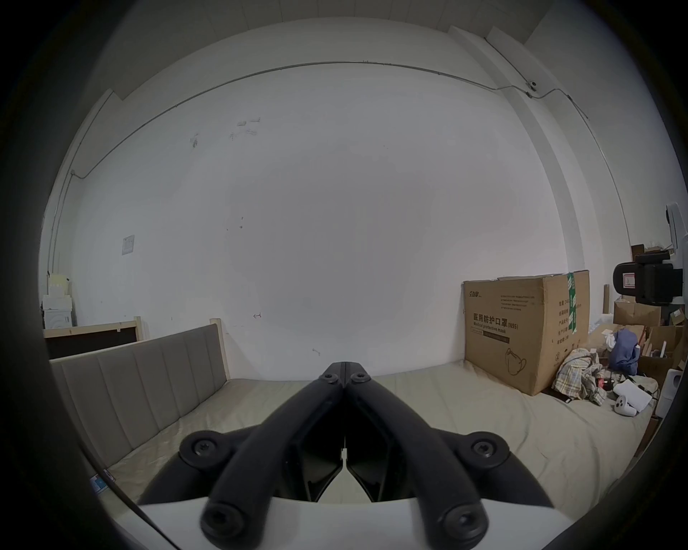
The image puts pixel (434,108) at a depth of 940 millimeters.
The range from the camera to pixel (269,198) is 1016 millimeters.
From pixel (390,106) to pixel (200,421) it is 1868 millimeters.
